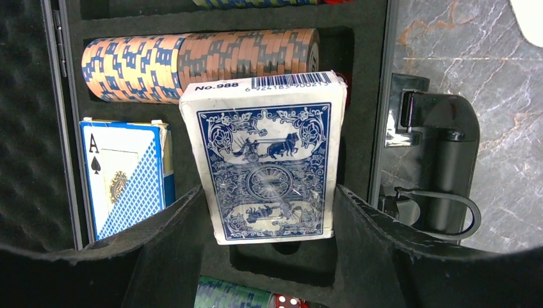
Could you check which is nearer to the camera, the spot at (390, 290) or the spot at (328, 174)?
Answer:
the spot at (390, 290)
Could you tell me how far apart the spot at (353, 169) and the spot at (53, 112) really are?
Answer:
21.6 cm
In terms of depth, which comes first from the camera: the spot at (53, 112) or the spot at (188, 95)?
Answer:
the spot at (188, 95)
